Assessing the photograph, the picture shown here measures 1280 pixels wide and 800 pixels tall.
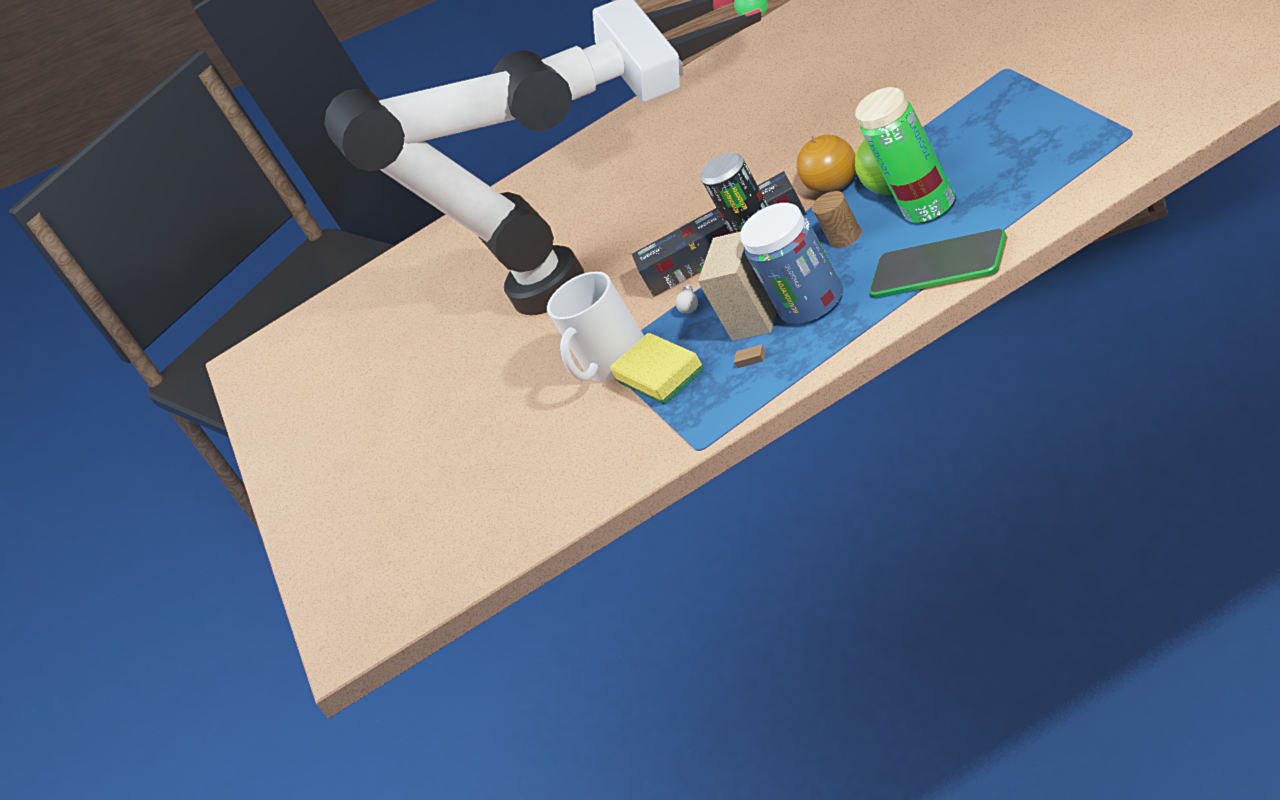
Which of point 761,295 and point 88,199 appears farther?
point 88,199

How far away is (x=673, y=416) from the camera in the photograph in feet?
8.734

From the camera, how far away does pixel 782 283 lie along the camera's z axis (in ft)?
8.661

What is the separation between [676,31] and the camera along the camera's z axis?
3.778 m

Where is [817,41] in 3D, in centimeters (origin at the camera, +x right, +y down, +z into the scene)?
(22.7, -45.8, 314.7)

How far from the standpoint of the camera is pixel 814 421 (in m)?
3.989

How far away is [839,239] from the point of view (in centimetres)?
275.0

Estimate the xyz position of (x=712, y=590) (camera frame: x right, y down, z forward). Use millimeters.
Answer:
(111, 293, 3784)

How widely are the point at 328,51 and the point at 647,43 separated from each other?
4.575 ft

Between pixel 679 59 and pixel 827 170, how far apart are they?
0.219 metres

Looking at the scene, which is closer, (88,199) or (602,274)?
(602,274)

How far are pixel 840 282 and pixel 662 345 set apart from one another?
21.0 centimetres

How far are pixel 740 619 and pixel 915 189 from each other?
117.1 centimetres

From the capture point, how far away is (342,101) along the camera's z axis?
9.214 ft

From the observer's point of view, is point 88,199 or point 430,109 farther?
point 88,199

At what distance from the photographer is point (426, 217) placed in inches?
169.95

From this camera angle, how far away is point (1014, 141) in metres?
2.759
